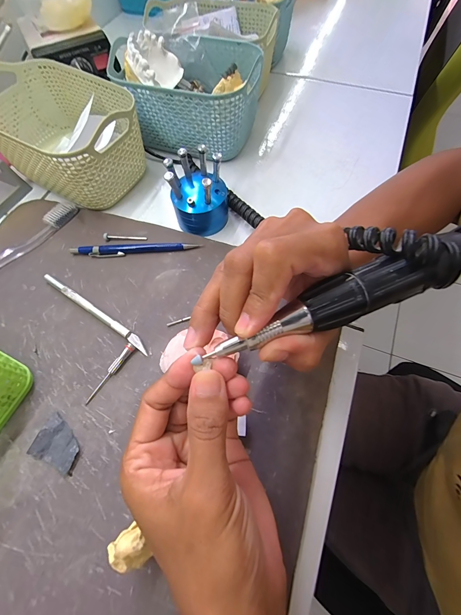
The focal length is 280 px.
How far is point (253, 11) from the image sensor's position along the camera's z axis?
0.387 m

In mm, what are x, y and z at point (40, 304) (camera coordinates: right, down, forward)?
(-188, -3, 279)

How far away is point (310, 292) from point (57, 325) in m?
0.239

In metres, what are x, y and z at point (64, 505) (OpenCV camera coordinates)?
(-0.119, 0.142, 0.203)

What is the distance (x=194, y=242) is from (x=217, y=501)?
0.238m

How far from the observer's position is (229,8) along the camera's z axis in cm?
38.1

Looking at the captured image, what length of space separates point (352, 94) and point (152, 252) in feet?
1.284

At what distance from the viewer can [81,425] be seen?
0.227 meters

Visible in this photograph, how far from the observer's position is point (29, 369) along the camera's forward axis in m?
0.244

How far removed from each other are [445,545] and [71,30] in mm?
708

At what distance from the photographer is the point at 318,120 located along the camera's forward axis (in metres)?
0.398

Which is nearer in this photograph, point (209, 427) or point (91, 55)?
point (209, 427)

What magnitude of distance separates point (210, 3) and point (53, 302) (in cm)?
45.9

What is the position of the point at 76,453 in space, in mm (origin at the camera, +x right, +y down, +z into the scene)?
(-118, 111, 215)

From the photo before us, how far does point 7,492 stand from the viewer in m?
0.207

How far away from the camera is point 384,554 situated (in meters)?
0.371

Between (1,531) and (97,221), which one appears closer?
(1,531)

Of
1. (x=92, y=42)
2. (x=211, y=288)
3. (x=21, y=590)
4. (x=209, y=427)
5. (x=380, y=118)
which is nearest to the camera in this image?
(x=209, y=427)

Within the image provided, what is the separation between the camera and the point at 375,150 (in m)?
0.367

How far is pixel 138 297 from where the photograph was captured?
278mm

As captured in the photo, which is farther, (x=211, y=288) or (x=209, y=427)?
(x=211, y=288)

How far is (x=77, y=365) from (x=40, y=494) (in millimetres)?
96

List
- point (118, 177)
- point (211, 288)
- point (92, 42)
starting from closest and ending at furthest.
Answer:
point (211, 288), point (118, 177), point (92, 42)
